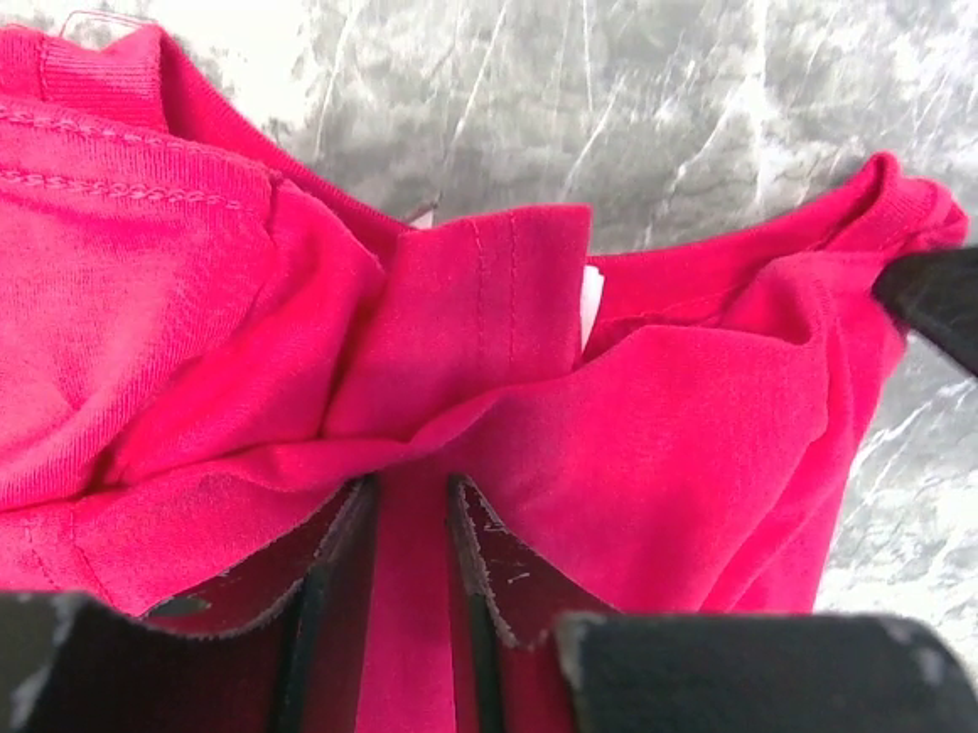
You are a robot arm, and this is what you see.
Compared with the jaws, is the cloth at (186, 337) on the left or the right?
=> Left, as far as I can tell.
